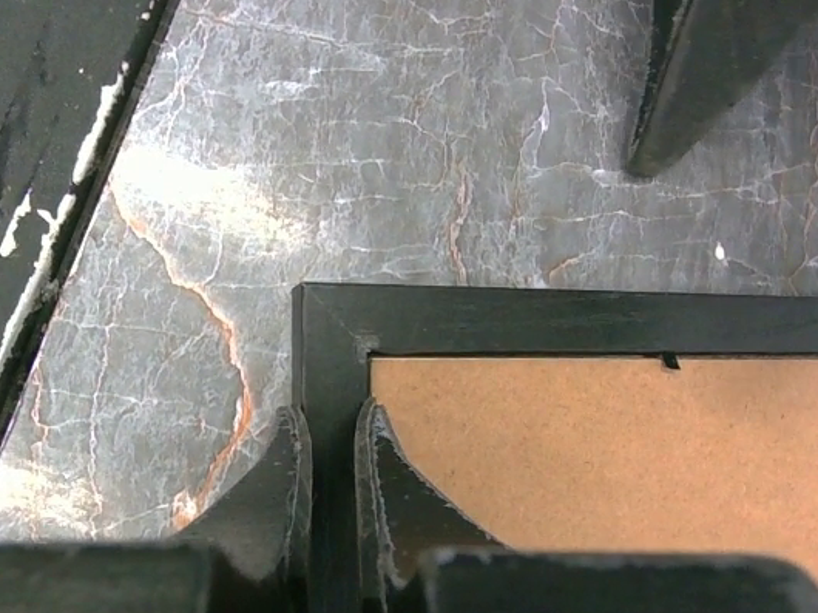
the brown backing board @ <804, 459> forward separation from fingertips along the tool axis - 0.010 m
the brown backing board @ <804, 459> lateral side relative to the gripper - right
